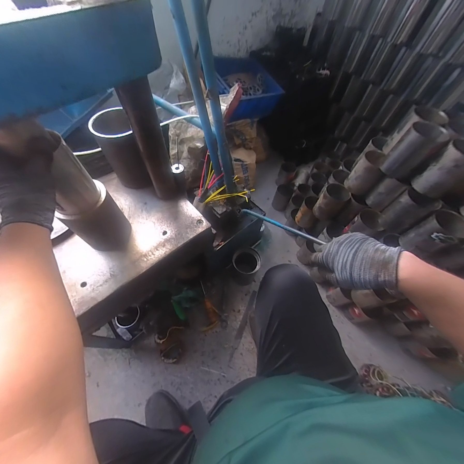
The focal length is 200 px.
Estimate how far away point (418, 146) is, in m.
0.579
